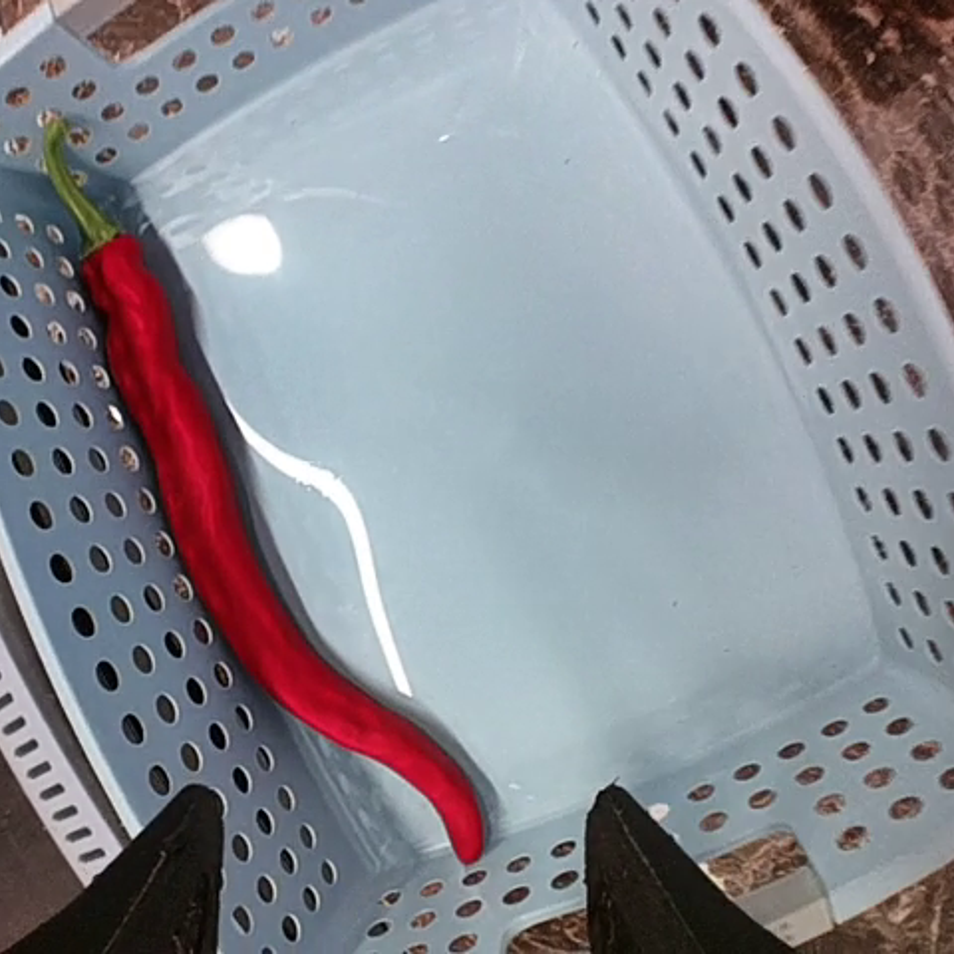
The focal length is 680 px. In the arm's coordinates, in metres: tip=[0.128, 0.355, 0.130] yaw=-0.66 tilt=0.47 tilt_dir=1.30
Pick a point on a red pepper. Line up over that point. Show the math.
Red pepper: pixel (163, 398)
Going straight down, the gripper lands at: (478, 644)
Gap right in the image ≈ -0.095 m
Gap up in the image ≈ 0.077 m
Image right, in the arm's axes = (cos(yaw), sin(yaw)) = (cos(-0.66), sin(-0.66)) = (0.790, -0.613)
Image up, in the arm's axes = (-sin(yaw), cos(yaw)) = (0.613, 0.790)
Move = gap right · image right + gap up · image up = -0.095 · (0.790, -0.613) + 0.077 · (0.613, 0.790) = (-0.028, 0.119) m
New position = tip + move = (0.128, 0.355) + (-0.028, 0.119) = (0.100, 0.474) m
Distance to move = √((-0.028)² + 0.119²) = 0.122 m
Lined up before moving (within 0.02 m)? 0.122 ≥ 0.02, so no
